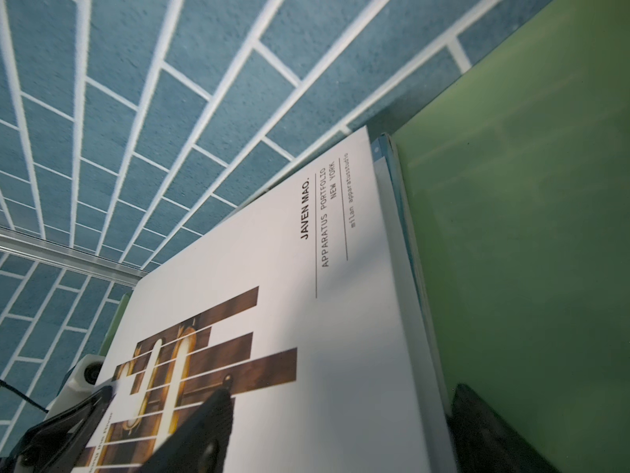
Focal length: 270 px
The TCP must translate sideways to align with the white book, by 28 mm left.
